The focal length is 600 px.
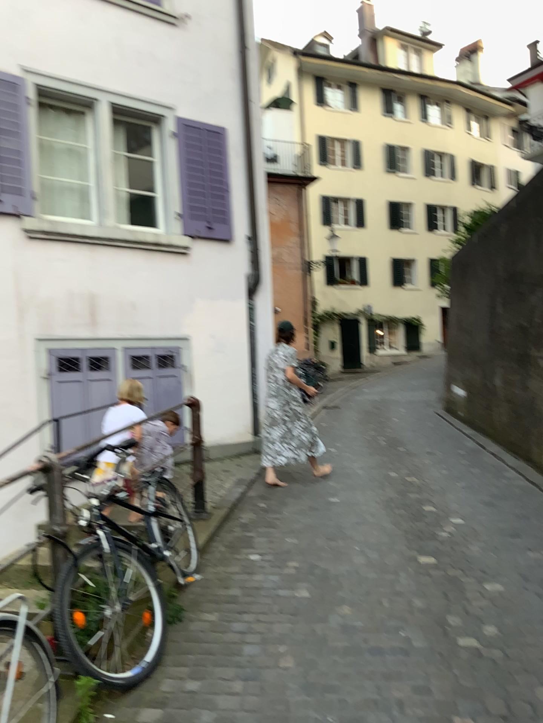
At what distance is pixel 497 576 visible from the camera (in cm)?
359

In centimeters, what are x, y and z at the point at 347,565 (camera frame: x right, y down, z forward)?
(48, 130, 380)

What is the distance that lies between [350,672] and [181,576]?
1.34m

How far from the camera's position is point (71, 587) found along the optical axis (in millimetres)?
2859

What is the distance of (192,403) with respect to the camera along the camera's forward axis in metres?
4.80

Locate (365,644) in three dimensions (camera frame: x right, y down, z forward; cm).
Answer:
(44, 136, 286)

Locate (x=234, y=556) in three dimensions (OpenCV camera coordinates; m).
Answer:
(-0.25, 1.31, 3.98)

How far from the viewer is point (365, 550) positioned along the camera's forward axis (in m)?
4.03

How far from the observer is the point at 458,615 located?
3117mm

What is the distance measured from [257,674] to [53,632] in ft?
2.94

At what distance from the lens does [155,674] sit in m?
2.67

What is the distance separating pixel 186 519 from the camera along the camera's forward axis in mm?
3938

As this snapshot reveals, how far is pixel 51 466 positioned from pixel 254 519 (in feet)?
7.46

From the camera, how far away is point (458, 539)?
13.7 ft

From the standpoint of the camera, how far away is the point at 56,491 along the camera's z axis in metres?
2.73
